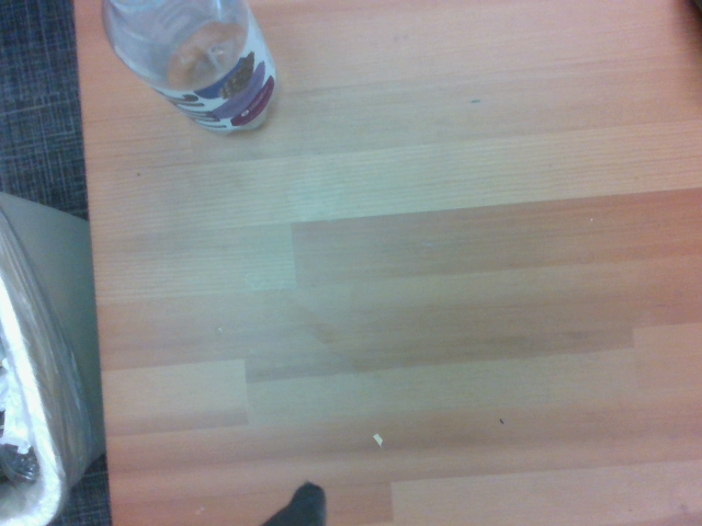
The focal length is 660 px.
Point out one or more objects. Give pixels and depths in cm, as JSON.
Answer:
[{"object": "bottle", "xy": [210, 61], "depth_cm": 32.6}]

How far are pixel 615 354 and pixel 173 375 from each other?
0.952 ft

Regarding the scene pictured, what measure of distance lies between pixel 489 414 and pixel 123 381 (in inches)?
9.52

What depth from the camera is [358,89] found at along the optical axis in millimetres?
448

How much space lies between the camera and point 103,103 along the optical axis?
0.449 meters

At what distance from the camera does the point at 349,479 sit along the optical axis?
439 mm

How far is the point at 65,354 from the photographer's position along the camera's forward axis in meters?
0.578

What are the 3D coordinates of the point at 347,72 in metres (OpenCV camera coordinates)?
(-0.003, -0.124, 0.448)

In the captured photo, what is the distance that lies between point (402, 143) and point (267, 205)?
0.100 metres

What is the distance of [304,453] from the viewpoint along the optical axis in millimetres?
440

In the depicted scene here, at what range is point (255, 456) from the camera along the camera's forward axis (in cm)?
44.0

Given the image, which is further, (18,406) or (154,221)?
(18,406)

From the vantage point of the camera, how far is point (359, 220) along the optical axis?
1.457ft

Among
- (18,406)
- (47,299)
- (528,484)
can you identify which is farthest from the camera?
(47,299)

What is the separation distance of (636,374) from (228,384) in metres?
0.267

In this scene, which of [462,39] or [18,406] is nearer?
[462,39]

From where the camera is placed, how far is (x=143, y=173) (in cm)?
44.8

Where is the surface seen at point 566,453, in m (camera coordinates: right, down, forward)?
(0.139, 0.128, 0.436)
